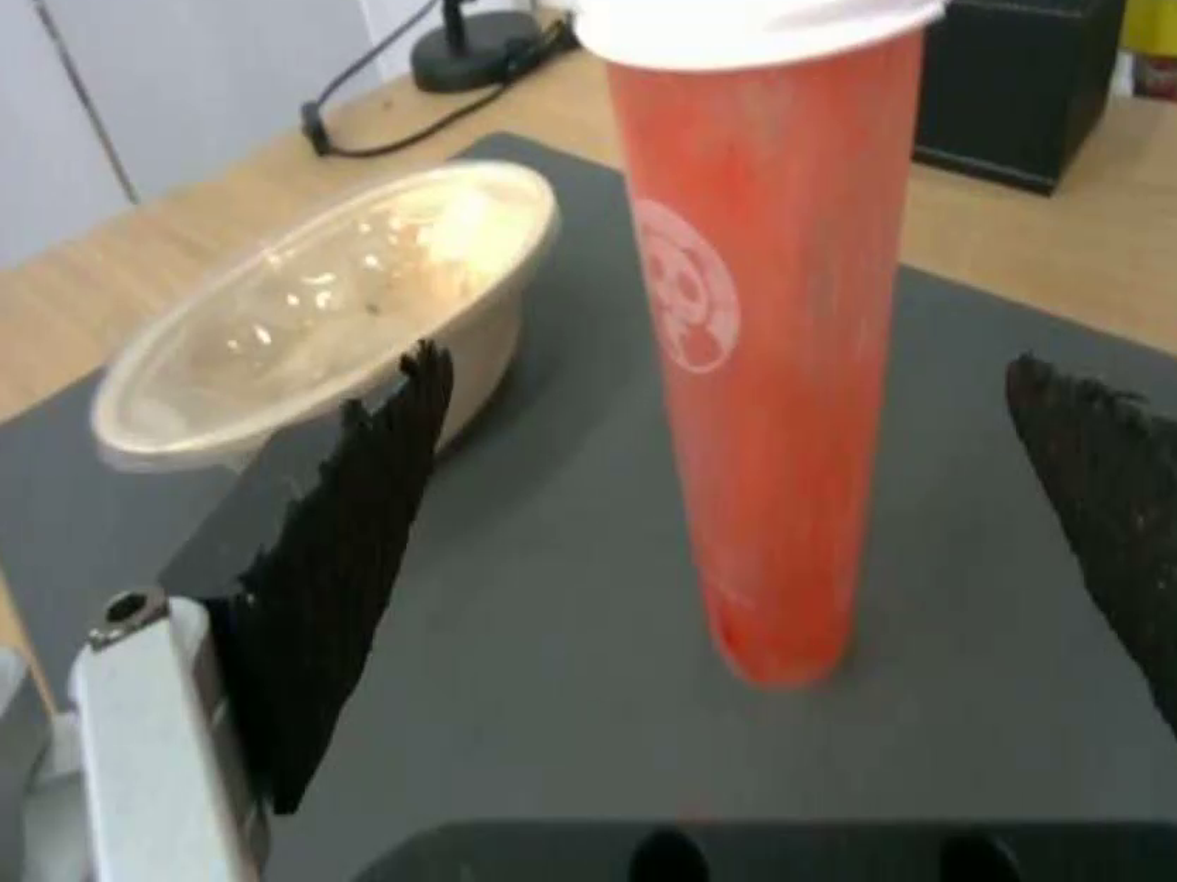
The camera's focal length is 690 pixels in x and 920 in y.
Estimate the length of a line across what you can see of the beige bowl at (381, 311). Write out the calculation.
True size ~ 17.1 cm
Edge pixels: (130, 336), (523, 297)
Size in the image = sqrt((523 - 130)**2 + (336 - 297)**2) = 395 px
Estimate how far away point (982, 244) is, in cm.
39.7
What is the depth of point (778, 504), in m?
0.188
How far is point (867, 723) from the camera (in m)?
0.229
